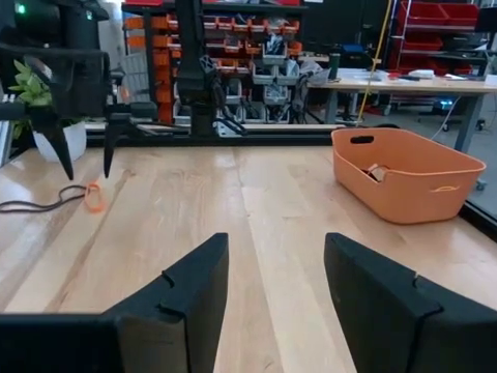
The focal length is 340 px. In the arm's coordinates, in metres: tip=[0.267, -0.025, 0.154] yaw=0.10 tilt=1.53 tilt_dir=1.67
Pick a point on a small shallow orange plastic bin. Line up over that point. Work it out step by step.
Small shallow orange plastic bin: at (424, 188)
Going straight down, the gripper lands: below the image
Offset right in the image ≈ 0.212 m
Offset up in the image ≈ 0.283 m
Image right, in the arm's axes = (cos(yaw), sin(yaw)) = (cos(0.10), sin(0.10)) = (0.995, 0.100)
Image up, in the arm's axes = (-sin(yaw), cos(yaw)) = (-0.100, 0.995)
Move = offset right · image right + offset up · image up = 0.212 · (0.995, 0.100) + 0.283 · (-0.100, 0.995) = (0.183, 0.303) m
New position = tip + move = (0.267, -0.025) + (0.183, 0.303) = (0.450, 0.278) m
Distance to move = √(0.183² + 0.303²) = 0.354 m
Lined up to begin with (within 0.02 m)? 0.354 ≥ 0.02, so no
